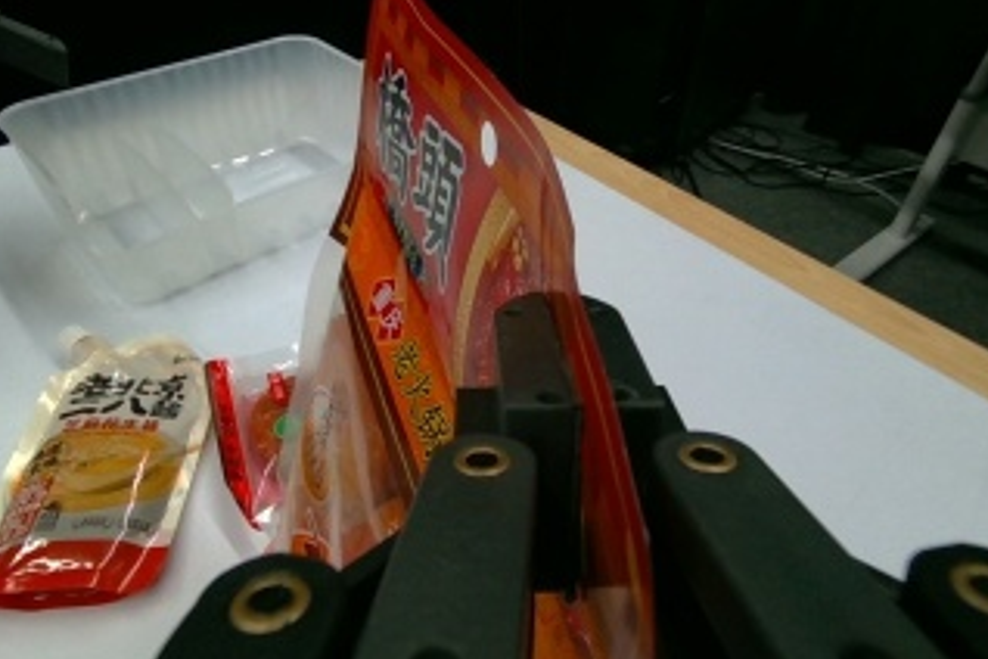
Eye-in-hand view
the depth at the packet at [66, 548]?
Roughly 29.3cm
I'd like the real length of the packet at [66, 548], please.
Roughly 15.6cm
